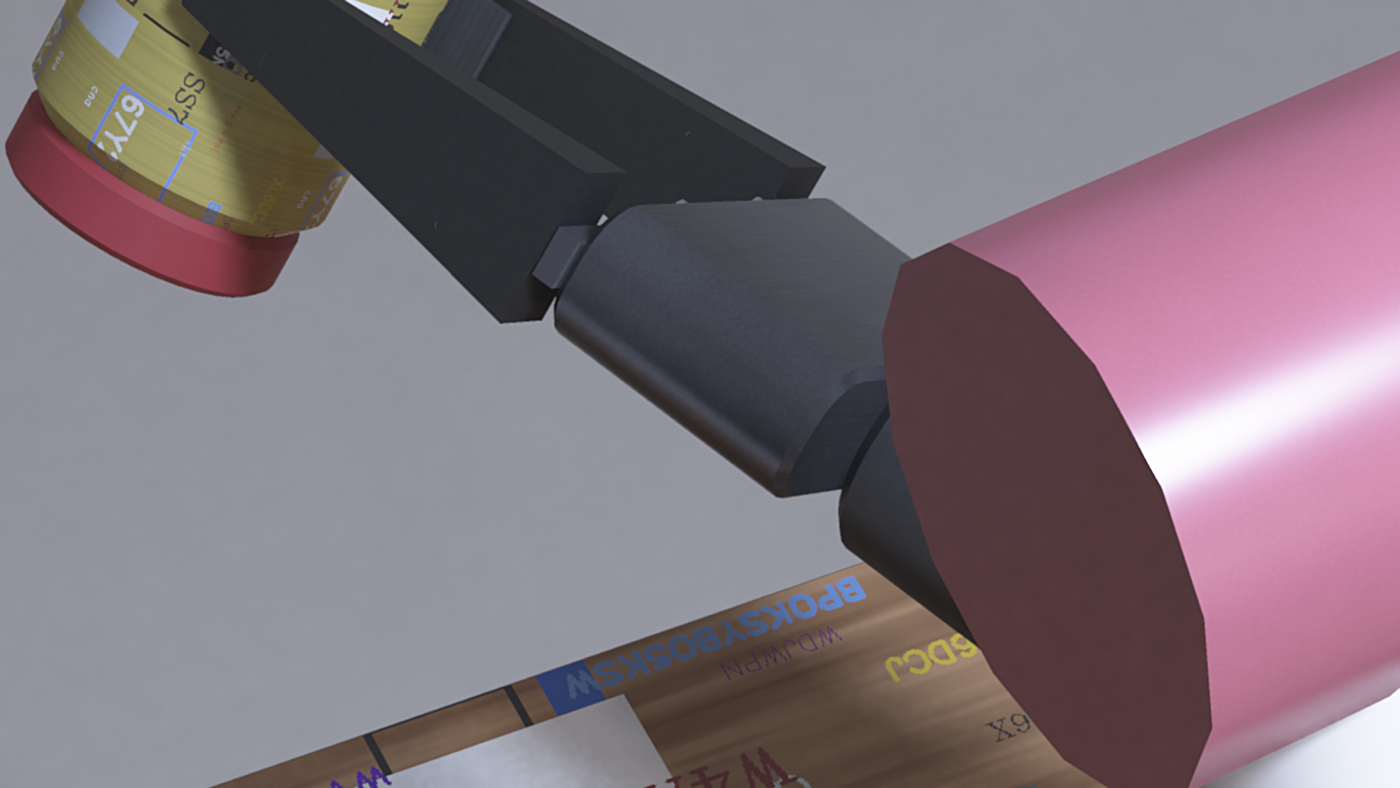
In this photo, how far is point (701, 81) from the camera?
246.6 centimetres

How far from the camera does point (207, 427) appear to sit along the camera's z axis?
232.3 centimetres

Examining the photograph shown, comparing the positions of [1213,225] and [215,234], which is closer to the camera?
[1213,225]

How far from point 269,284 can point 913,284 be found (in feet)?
1.239

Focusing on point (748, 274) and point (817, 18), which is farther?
point (817, 18)

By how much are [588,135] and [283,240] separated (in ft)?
0.221

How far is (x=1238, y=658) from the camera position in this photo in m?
0.790

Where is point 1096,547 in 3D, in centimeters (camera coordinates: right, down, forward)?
(5.7, 2.2, 80.5)

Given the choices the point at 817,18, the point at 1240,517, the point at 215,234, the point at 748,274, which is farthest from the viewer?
the point at 817,18

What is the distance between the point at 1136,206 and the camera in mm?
807

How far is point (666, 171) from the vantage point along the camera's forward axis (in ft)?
3.854

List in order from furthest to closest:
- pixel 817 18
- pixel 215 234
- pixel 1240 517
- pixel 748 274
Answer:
pixel 817 18 > pixel 215 234 > pixel 748 274 > pixel 1240 517

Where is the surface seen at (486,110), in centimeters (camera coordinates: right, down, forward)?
(-4.1, -5.5, 109.4)

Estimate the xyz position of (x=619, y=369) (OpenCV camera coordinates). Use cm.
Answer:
(-1.5, -0.5, 108.4)

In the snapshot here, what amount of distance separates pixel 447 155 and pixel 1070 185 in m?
1.338

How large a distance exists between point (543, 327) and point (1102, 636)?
61.15 inches

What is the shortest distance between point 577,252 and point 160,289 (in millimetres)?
1310

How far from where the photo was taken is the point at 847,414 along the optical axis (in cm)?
107.4

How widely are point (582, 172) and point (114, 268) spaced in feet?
4.345

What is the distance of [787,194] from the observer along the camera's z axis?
1169mm

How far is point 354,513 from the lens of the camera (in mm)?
2290

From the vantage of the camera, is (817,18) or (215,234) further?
(817,18)

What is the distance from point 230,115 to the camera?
114.7 centimetres
